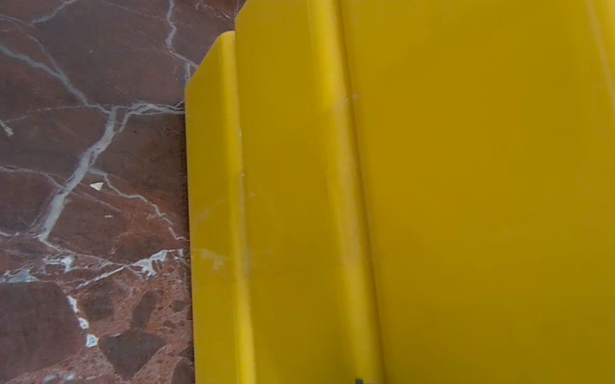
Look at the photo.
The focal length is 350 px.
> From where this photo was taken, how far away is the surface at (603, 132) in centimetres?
about 5.9 cm
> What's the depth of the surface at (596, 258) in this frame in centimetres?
about 5.9 cm
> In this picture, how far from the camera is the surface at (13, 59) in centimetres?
about 19.6 cm
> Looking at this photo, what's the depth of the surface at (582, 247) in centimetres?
about 6.1 cm
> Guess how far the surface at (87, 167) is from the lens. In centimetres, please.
about 20.5 cm
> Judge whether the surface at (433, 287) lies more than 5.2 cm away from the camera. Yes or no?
yes
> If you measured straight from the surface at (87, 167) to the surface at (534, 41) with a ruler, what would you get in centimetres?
about 21.7 cm
